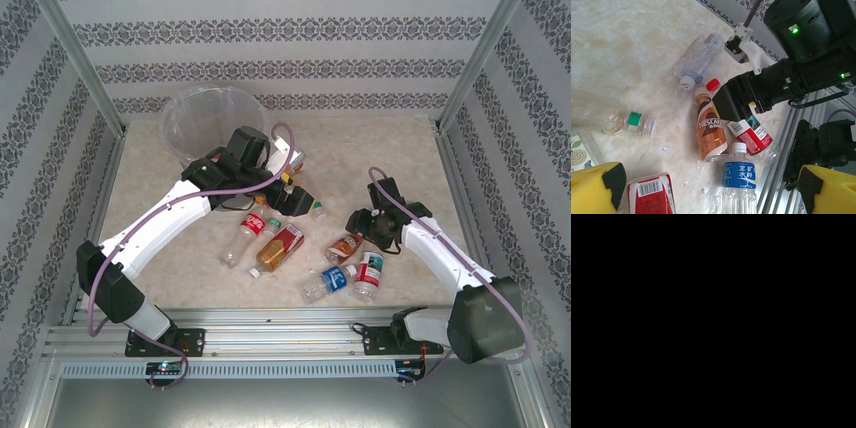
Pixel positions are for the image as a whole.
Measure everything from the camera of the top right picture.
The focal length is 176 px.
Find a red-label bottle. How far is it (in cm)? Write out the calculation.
Pixel: (651, 196)
Edge pixels: (628, 199), (672, 192)
Span in pixels = √((672 - 628)² + (199 - 192)²) = 45 px
Real span ≈ 6.5 cm
Distance from the camera = focal length · real span / span in pixels = 176 · 6.5 / 45 = 25.4 cm
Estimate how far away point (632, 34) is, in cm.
43.0
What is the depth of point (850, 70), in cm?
18.7
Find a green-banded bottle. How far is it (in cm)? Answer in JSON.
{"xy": [620, 121], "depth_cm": 34.4}
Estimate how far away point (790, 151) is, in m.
0.463
